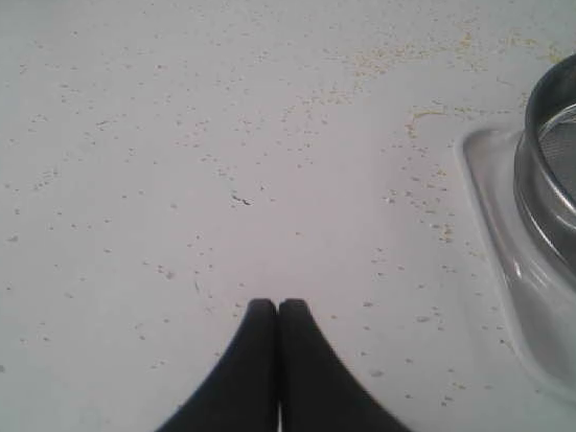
**Can you see if the sieve at x=552, y=190 is left of the fingertips?**
no

**if the hand moves 70 mm straight ahead, does it still fall short of the sieve at x=552, y=190**
yes

